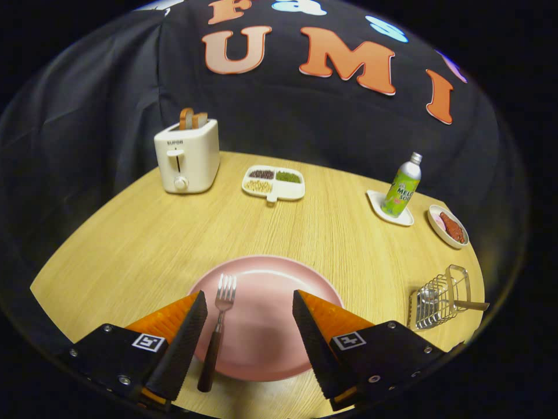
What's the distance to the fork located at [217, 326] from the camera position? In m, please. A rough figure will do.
0.16 m
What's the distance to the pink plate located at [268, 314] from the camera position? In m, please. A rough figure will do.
0.21 m
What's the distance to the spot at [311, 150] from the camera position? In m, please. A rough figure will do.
0.69 m
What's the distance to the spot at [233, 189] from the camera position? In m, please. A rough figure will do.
0.46 m
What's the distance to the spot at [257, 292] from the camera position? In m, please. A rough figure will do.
0.23 m
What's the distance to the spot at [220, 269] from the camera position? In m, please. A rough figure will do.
0.23 m
